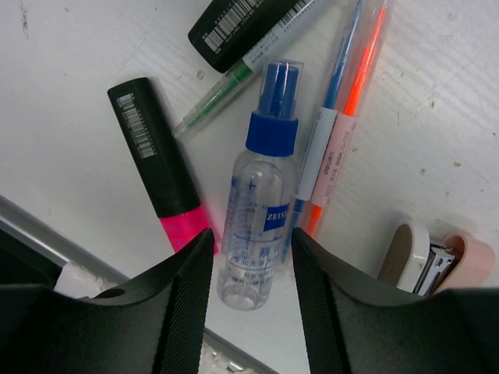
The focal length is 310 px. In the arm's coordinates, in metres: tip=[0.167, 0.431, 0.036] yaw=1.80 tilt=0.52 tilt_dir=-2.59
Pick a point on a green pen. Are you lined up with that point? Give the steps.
Green pen: pixel (219, 97)
Spot straight below the gripper: (252, 228)
Gap right in the image ≈ -0.020 m
Gap up in the image ≈ 0.059 m
Image right, in the arm's axes = (cos(yaw), sin(yaw)) = (cos(1.80), sin(1.80)) = (-0.227, 0.974)
Image up, in the arm's axes = (-sin(yaw), cos(yaw)) = (-0.974, -0.227)
Move = gap right · image right + gap up · image up = -0.020 · (-0.227, 0.974) + 0.059 · (-0.974, -0.227) = (-0.053, -0.033) m
Goal = tip + move = (0.167, 0.431) + (-0.053, -0.033) = (0.114, 0.398) m
Distance to move = √((-0.053)² + (-0.033)²) = 0.062 m
Lined up (within 0.02 m)? 0.062 ≥ 0.02, so no
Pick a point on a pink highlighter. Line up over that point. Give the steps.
Pink highlighter: pixel (157, 160)
Spot straight below the gripper: (252, 228)
Gap right in the image ≈ -0.052 m
Gap up in the image ≈ 0.030 m
Image right, in the arm's axes = (cos(yaw), sin(yaw)) = (cos(1.80), sin(1.80)) = (-0.227, 0.974)
Image up, in the arm's axes = (-sin(yaw), cos(yaw)) = (-0.974, -0.227)
Move = gap right · image right + gap up · image up = -0.052 · (-0.227, 0.974) + 0.030 · (-0.974, -0.227) = (-0.017, -0.057) m
Goal = tip + move = (0.167, 0.431) + (-0.017, -0.057) = (0.150, 0.374) m
Distance to move = √((-0.017)² + (-0.057)²) = 0.059 m
Lined up before moving (within 0.02 m)? 0.059 ≥ 0.02, so no
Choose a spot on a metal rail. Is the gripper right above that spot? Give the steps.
Metal rail: pixel (46, 228)
Spot straight below the gripper: (252, 228)
Gap right in the image ≈ -0.147 m
Gap up in the image ≈ -0.027 m
Image right, in the arm's axes = (cos(yaw), sin(yaw)) = (cos(1.80), sin(1.80)) = (-0.227, 0.974)
Image up, in the arm's axes = (-sin(yaw), cos(yaw)) = (-0.974, -0.227)
Move = gap right · image right + gap up · image up = -0.147 · (-0.227, 0.974) + (-0.027) · (-0.974, -0.227) = (0.060, -0.137) m
Goal = tip + move = (0.167, 0.431) + (0.060, -0.137) = (0.227, 0.294) m
Distance to move = √(0.060² + (-0.137)²) = 0.150 m
Lined up (within 0.02 m)? 0.150 ≥ 0.02, so no
